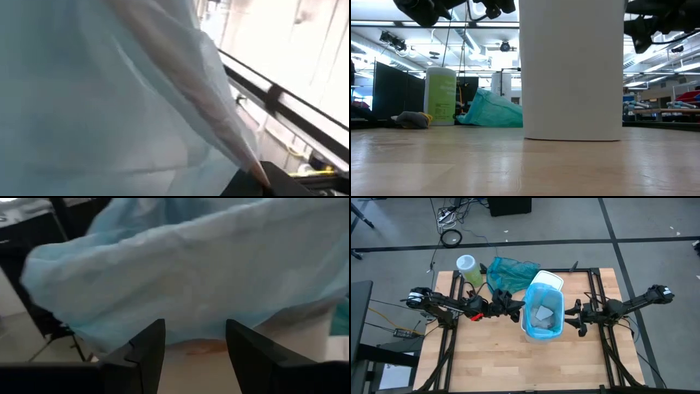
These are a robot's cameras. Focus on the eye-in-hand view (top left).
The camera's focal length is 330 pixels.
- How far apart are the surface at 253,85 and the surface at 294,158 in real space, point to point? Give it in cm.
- 109.4 centimeters
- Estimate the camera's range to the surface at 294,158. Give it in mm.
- 2898 millimeters
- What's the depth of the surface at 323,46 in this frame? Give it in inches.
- 103.4 inches
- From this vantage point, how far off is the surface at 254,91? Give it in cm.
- 221.6 centimeters
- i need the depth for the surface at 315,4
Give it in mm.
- 2764 millimeters
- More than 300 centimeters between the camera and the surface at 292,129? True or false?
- false
